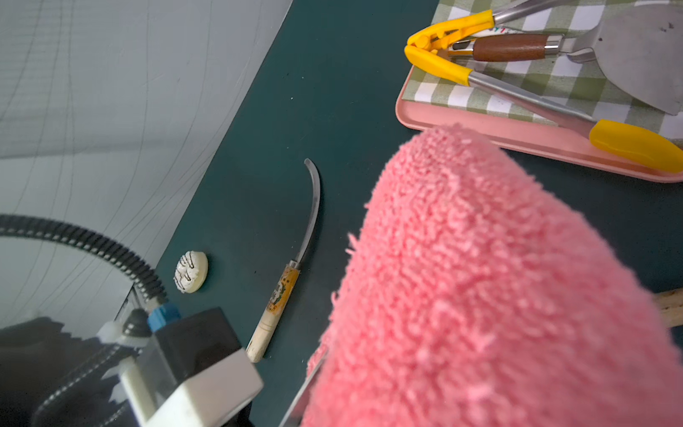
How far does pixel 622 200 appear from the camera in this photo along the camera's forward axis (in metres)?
0.220

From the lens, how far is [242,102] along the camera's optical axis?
2.203 feet

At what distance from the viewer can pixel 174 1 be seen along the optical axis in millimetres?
578

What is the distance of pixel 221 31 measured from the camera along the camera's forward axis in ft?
2.100

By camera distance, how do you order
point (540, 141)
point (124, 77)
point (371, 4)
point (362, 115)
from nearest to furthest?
point (540, 141) < point (362, 115) < point (371, 4) < point (124, 77)

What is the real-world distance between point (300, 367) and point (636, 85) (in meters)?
0.437

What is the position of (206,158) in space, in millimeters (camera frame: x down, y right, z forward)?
(-117, -307, 696)

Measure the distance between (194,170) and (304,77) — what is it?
33.2 centimetres

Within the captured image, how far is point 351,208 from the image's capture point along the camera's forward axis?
39.1 centimetres

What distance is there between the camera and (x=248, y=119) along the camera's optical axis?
2.070 ft

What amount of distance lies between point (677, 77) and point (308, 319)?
1.413ft

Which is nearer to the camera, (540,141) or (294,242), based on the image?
(540,141)

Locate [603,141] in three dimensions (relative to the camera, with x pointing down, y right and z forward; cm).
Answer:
(-5.5, 21.3, 21.1)

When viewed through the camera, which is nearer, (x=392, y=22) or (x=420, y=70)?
(x=420, y=70)

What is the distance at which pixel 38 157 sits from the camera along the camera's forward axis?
0.538m

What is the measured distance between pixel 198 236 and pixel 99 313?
295 mm

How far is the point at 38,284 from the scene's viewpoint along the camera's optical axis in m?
0.594

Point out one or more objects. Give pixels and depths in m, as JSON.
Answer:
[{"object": "brown-handled spatula", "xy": [640, 46], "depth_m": 0.221}]
